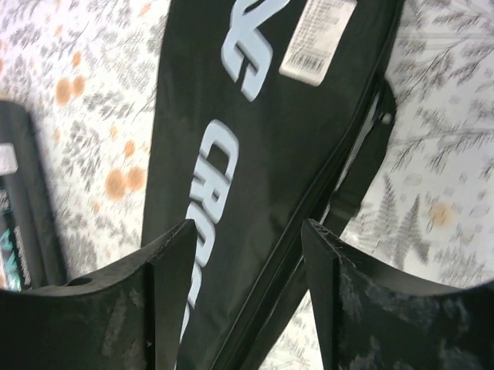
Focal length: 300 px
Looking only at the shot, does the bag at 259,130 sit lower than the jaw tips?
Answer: No
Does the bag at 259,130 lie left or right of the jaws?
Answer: Right
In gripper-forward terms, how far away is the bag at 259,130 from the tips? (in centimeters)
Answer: 11.7 cm
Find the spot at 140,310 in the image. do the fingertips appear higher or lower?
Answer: Higher
